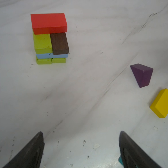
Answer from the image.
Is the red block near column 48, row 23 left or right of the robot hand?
Hmm, left.
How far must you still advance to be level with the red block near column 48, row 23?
135 mm or so.
